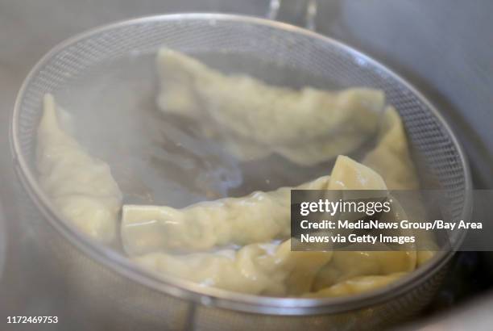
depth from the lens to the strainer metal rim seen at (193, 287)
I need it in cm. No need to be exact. 24 cm.
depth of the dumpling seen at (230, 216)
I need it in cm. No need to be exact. 29 cm.
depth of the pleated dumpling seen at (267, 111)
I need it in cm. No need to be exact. 33 cm.
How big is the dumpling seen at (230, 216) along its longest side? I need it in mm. 95 mm.
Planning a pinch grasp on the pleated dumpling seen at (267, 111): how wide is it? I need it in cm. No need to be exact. 3 cm.
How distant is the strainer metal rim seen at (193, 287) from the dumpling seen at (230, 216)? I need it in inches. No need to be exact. 2 in.
